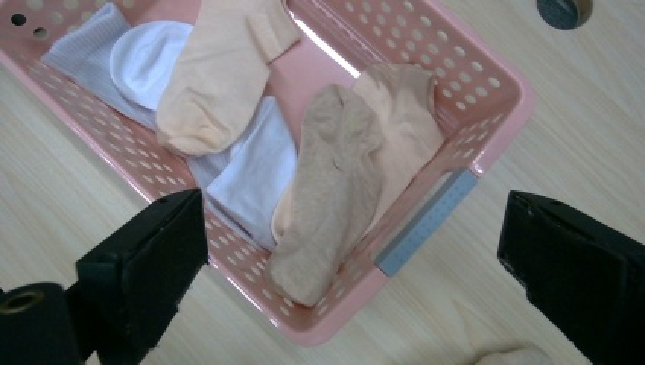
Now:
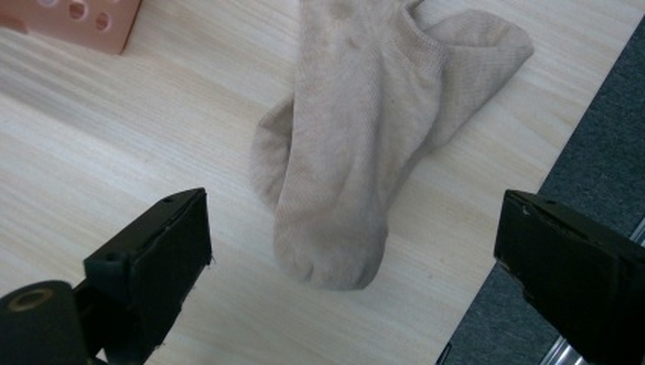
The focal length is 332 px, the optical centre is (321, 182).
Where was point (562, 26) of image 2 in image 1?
out of view
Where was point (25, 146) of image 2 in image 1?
[213, 322]
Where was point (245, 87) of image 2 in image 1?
[382, 339]
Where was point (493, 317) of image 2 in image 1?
out of view
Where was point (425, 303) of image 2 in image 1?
out of view
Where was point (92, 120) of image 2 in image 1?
[269, 323]
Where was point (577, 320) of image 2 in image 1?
on the gripper
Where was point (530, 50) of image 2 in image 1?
out of view
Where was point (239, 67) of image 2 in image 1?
[382, 325]
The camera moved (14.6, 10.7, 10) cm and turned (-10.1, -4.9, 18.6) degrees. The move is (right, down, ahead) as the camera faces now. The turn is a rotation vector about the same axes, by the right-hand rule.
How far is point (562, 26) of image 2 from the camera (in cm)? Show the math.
In image 1: out of view, so can't triangulate
Depth ≈ 16.5 cm
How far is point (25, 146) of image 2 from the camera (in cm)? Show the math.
In image 1: (213, 322)
Lens distortion: small
Without the rotation = (213, 322) rotated by (10.1, 4.9, -18.6) degrees = (286, 276)
Disparity in x = 286 - 25 = 261 px
Pixels from centre = 286 - 321 = -35 px
Depth = (focal length * move right - pixels from centre * move ahead) / disparity = (332 * 14.6 - (-35) * 10) / 261 = (4847.2 - (-350)) / 261 = 5197.2 / 261 = 19.9 cm
